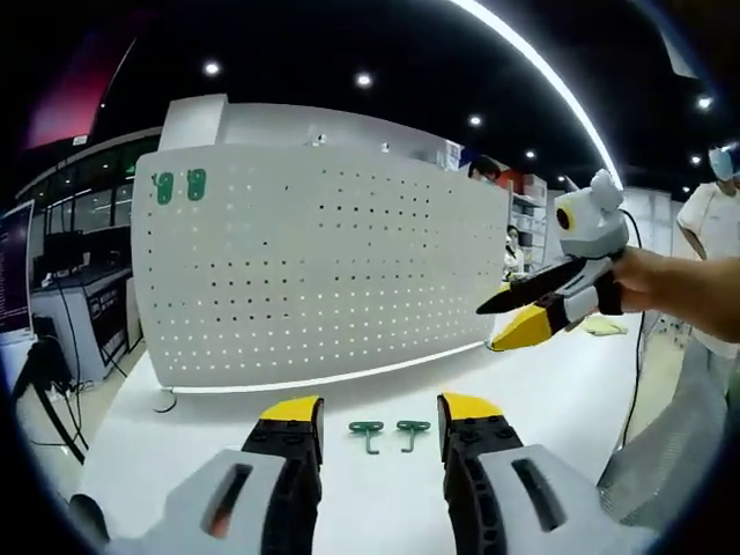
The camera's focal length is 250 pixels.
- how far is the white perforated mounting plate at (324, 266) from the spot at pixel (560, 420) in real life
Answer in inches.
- 17.3 inches
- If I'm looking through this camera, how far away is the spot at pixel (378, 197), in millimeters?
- 357 millimeters
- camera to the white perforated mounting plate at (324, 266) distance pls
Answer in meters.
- 0.345 meters
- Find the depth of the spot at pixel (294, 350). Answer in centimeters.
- 35.1 centimeters
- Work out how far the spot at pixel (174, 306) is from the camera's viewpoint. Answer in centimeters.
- 25.7 centimeters
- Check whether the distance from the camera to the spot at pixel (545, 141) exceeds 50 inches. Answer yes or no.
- Yes
